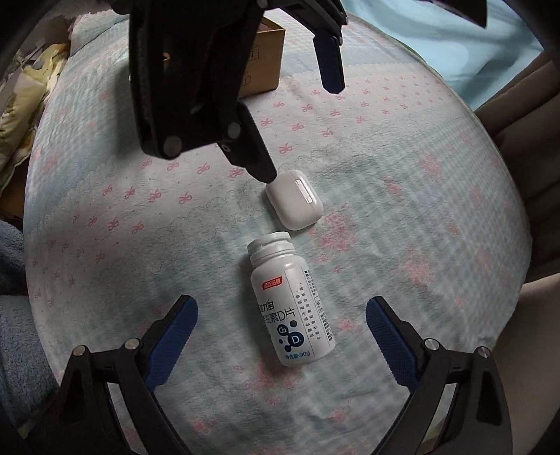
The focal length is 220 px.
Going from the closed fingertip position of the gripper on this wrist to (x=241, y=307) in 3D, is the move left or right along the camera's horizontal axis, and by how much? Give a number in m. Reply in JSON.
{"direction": "left", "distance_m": 0.035}

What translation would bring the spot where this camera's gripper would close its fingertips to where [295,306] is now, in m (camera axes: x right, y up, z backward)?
(0.010, -0.013, -0.022)

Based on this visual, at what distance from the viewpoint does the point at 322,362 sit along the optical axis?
174 millimetres

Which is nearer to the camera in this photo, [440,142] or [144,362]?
[144,362]

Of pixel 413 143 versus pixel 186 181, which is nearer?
pixel 186 181

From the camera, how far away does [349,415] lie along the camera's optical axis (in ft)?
0.515

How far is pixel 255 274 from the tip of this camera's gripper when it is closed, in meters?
0.041

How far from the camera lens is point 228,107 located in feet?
0.222

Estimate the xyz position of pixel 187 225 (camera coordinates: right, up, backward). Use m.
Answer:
(-0.090, 0.013, -0.193)

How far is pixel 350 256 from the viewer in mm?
204

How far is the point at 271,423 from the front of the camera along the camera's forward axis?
0.149 m

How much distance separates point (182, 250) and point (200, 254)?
1.9cm

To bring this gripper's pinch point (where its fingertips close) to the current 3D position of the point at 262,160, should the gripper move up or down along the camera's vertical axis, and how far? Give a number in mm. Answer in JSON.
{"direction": "up", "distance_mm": 73}

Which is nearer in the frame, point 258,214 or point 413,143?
point 258,214

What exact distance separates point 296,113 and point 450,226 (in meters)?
0.258

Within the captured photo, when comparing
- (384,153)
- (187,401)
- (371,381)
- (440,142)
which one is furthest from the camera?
(440,142)

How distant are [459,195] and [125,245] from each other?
448 millimetres

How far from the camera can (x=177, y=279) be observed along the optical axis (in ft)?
0.587

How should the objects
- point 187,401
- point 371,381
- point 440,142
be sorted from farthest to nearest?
point 440,142, point 371,381, point 187,401

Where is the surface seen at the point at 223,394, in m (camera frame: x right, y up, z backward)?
(-0.053, -0.144, -0.154)

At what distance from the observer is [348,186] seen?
0.222 meters

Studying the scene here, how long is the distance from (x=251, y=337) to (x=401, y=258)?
0.572 feet

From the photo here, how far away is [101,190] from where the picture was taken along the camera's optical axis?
0.618ft

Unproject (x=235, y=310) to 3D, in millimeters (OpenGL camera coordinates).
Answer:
(-40, -63, -179)

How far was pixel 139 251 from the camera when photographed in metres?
0.180

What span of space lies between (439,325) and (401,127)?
28.3cm

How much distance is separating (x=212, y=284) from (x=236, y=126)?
0.143m
